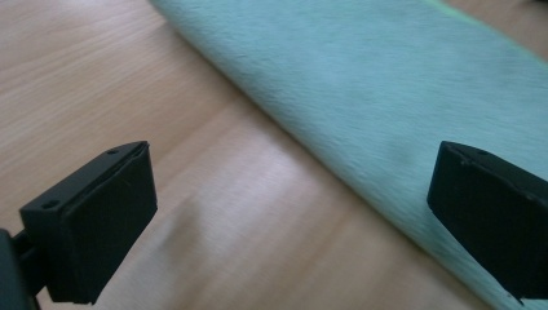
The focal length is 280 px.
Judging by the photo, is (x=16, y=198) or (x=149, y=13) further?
(x=149, y=13)

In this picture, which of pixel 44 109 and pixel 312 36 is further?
pixel 44 109

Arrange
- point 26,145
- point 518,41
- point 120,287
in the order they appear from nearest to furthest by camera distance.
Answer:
point 120,287
point 26,145
point 518,41

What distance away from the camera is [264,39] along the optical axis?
0.103 m

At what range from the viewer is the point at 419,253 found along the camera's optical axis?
0.359 feet

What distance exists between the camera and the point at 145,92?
139 mm

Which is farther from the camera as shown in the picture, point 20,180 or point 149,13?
point 149,13

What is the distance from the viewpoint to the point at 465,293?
0.104 meters

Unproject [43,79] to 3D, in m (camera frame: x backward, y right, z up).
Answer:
(-0.141, -0.117, 0.038)

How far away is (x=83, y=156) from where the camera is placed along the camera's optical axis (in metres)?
0.124

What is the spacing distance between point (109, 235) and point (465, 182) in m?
0.090

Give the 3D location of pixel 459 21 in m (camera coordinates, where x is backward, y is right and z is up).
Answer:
(-0.158, 0.105, 0.076)

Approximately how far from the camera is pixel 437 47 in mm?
143

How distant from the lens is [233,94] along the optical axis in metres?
0.139

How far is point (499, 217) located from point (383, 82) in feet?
0.207

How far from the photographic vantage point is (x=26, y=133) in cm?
12.8

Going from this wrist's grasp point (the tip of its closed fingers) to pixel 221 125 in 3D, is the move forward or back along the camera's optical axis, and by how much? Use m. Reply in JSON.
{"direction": "forward", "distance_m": 0.024}

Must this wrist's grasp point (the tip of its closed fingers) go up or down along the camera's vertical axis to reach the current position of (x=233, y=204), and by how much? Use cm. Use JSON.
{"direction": "down", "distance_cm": 2.5}

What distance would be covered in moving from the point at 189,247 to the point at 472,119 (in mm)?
126

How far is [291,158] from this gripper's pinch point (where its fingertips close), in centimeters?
1.9

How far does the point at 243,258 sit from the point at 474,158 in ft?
0.270

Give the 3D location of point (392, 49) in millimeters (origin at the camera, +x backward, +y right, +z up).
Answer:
(-131, 56, 50)

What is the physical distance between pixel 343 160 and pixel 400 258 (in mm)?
45

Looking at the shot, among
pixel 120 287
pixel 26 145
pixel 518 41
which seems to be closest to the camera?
pixel 120 287

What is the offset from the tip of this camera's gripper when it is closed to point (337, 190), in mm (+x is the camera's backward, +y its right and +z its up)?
(-12, 22, -20)

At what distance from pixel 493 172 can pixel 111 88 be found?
156 millimetres

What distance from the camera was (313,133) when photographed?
0.341 ft
